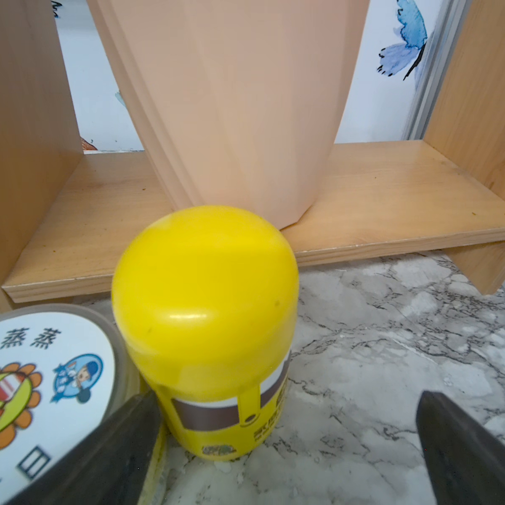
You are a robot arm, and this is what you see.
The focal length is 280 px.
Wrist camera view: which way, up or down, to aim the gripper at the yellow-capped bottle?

Up.

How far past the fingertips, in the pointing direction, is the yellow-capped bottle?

~2.1 centimetres.

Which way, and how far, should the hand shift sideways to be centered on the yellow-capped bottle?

Left by 2.6 centimetres.

